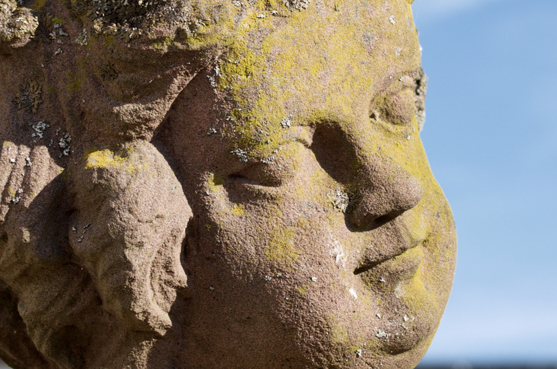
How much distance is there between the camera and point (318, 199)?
291cm

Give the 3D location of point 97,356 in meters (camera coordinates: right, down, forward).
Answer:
(-0.39, 0.37, 3.08)

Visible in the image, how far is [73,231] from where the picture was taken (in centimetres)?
288

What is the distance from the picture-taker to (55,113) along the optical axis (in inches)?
118

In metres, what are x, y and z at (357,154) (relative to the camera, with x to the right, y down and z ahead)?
(0.16, -0.06, 2.94)

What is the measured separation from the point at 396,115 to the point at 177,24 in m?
0.56

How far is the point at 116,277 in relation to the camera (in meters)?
2.83

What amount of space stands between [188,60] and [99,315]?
589mm

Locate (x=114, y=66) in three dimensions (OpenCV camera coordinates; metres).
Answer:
(-0.33, -0.24, 2.89)

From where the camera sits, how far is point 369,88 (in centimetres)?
299

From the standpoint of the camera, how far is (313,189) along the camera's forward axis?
2909 mm

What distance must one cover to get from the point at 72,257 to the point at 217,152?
38 centimetres

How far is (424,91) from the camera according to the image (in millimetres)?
3426

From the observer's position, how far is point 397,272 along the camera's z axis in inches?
119

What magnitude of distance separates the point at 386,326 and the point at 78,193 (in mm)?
698

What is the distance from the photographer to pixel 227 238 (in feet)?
9.42

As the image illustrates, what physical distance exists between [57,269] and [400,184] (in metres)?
0.74

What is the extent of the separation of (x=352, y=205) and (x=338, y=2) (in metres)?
0.43
